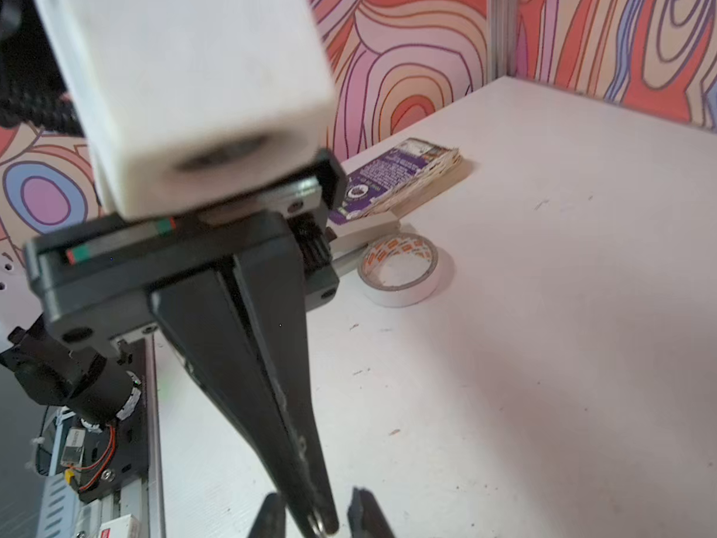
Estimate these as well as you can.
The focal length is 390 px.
Q: Straight-line distance, gripper fingertips to the tape roll?
A: Approximately 14.8 inches
